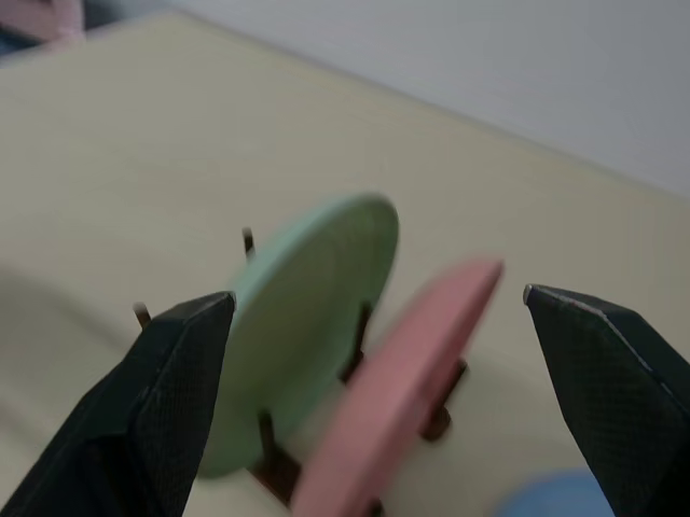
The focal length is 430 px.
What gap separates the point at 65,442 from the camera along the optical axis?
0.183ft

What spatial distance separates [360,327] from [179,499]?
0.22 meters

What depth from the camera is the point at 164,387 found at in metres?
0.06

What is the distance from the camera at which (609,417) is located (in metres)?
0.07

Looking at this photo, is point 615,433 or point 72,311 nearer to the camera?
point 615,433

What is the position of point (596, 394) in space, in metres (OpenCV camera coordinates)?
(0.046, 0.025, 0.075)

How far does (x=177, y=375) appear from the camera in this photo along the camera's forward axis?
0.07 m

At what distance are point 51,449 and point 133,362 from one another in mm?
15

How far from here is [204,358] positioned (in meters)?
0.08

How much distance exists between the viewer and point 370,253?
265 mm

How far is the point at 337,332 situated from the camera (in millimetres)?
278

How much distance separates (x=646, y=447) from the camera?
64mm

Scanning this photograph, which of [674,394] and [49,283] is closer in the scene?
[674,394]

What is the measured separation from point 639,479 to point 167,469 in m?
0.07

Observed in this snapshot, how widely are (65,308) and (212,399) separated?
354mm

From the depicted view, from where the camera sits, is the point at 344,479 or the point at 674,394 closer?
the point at 674,394

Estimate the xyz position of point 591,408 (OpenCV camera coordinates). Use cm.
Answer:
(4.6, 2.8, 7.7)

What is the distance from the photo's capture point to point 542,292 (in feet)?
0.31

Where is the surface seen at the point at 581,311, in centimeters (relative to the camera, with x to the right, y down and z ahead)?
(4.6, 1.0, 8.0)

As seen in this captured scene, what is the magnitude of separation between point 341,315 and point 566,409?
0.632ft

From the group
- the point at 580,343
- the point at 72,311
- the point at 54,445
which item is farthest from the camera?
the point at 72,311

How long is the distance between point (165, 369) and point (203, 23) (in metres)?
0.90

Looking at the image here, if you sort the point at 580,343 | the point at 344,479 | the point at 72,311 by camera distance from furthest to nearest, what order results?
the point at 72,311 → the point at 344,479 → the point at 580,343
